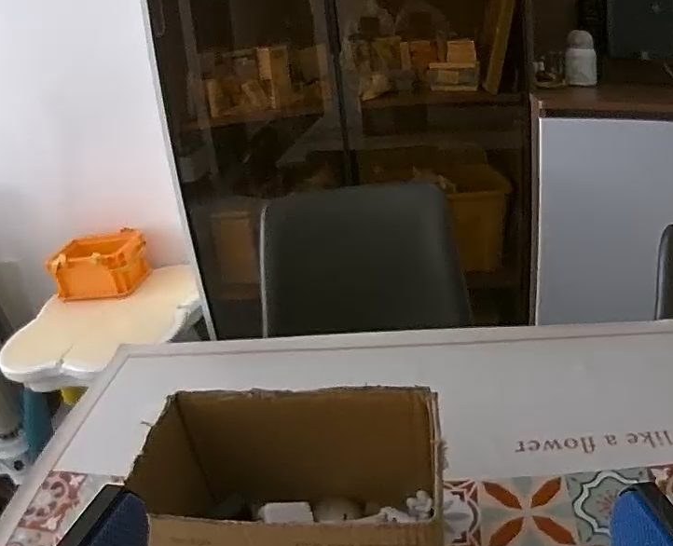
Tell me the distance between the camera and point (435, 373).
1: 1.61 meters 2: 0.74 meters 3: 3.53 meters
2: 0.74 meters
Compute the depth of point (39, 244) in camera coordinates.
1: 0.91 meters 2: 1.92 meters
2: 1.92 meters
Identify the one closer to the camera: point (114, 411) or point (246, 291).
1: point (114, 411) 2: point (246, 291)
1: point (114, 411)
Point (377, 140) is how far from the camera?
1: 0.79 meters 2: 1.40 meters
2: 1.40 meters
Am I right that point (93, 252) is closer to the camera than point (258, 157), or not?
1: Yes 2: No
2: No
what's the real distance point (114, 411) to point (246, 291)
1: 0.84 meters 2: 0.60 meters
1: 0.84 meters
